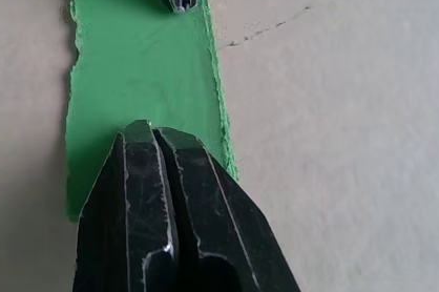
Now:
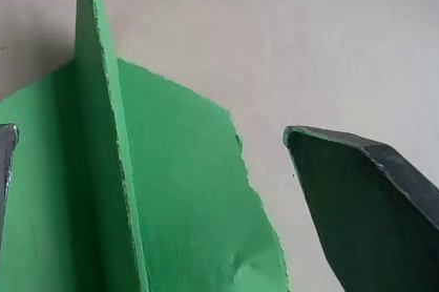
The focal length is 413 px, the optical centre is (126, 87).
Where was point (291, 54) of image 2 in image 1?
out of view
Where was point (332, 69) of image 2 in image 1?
out of view
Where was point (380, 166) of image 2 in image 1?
on the gripper
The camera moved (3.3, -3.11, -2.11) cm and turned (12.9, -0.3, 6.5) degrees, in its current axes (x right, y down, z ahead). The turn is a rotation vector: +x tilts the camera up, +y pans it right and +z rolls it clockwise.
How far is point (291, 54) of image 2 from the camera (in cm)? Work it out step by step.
In image 1: out of view, so can't triangulate
Depth by eye ≈ 17.6 cm
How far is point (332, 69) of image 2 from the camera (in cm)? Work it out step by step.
In image 1: out of view, so can't triangulate
Depth by eye ≈ 17.0 cm
